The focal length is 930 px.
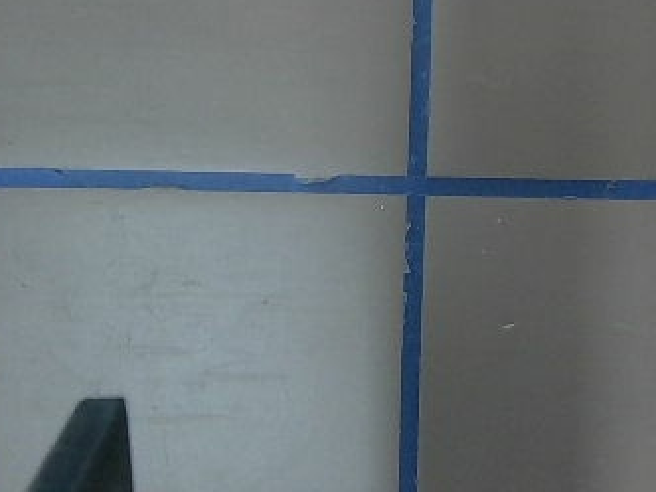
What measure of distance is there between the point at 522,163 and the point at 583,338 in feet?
0.32

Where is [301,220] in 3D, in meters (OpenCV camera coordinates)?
(-0.014, -0.014, 0.486)

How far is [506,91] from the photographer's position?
18.53 inches

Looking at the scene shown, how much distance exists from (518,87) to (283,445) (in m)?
0.23

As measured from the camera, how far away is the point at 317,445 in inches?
19.83

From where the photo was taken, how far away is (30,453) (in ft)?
1.68

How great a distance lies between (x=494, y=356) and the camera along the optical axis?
0.49m

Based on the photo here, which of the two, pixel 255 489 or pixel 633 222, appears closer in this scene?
pixel 633 222

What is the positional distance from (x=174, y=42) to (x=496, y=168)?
0.589ft

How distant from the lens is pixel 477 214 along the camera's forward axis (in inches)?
18.93

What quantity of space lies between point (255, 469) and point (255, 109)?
193 millimetres

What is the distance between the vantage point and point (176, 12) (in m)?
0.47

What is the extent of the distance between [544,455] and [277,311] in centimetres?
16.2

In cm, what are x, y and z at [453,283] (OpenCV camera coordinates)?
(6.6, 2.0, 48.7)

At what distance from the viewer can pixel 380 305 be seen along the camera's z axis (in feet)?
1.61

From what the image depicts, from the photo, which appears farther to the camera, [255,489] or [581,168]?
[255,489]

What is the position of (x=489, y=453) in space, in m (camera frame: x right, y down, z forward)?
(0.086, 0.111, 0.500)

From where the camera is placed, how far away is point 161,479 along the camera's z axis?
0.51m

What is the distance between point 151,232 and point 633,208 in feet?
0.83

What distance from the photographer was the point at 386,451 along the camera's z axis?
50.2 cm

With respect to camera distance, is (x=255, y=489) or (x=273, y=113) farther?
(x=255, y=489)
